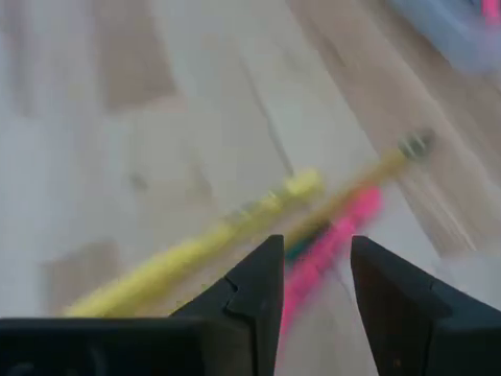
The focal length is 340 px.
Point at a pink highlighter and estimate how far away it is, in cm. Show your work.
Pixel: (302, 281)
Opposite edges: (310, 249), (332, 265)
Size in the image = sqrt((332 - 310)^2 + (265 - 249)^2) = 27 px
True size: about 1.2 cm
Depth = focal length * true size / size in the image = 340 * 1.2 / 27 = 15.1 cm
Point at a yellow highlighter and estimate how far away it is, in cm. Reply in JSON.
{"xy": [133, 291], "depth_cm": 15.2}
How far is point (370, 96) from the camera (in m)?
0.193
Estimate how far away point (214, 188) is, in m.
0.177
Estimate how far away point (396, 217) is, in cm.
16.2
